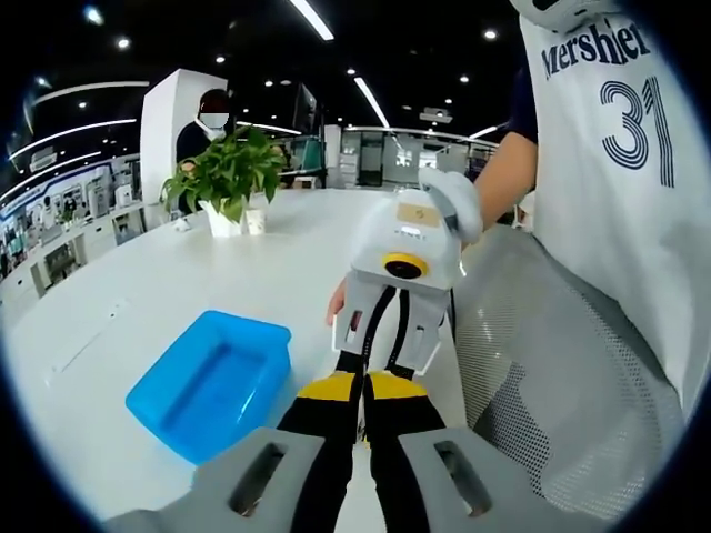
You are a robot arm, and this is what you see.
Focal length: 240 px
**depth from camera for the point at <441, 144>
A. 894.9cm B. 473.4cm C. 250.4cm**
B. 473.4cm

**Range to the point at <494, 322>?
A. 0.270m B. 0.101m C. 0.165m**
A. 0.270m

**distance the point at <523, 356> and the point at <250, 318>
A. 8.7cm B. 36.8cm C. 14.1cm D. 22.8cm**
B. 36.8cm

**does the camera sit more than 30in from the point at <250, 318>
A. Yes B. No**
B. No

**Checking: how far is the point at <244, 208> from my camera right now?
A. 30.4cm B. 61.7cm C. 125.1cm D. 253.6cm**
B. 61.7cm

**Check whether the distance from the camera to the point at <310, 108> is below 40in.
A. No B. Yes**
A. No

